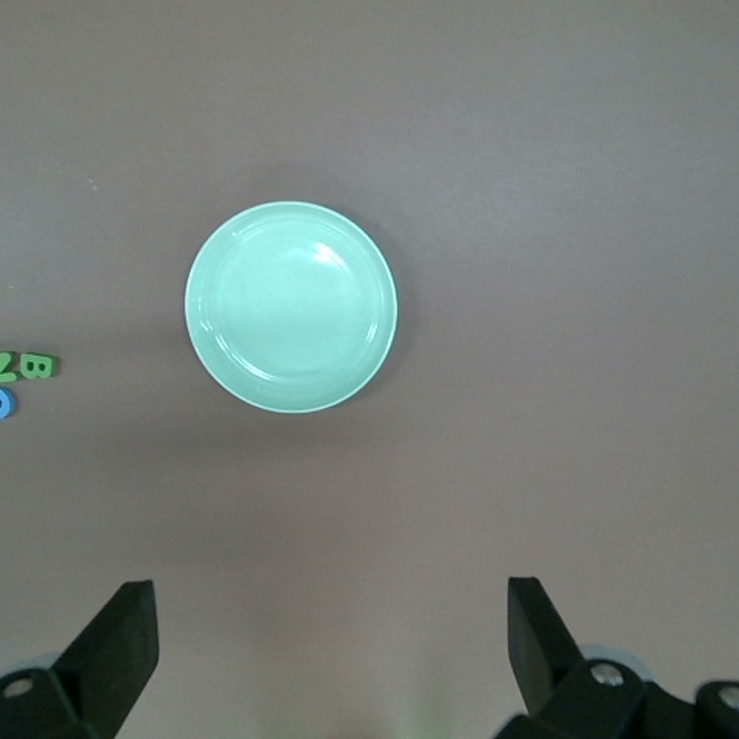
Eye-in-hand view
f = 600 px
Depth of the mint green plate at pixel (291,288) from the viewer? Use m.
0.575 m
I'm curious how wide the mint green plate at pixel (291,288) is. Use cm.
19.7 cm
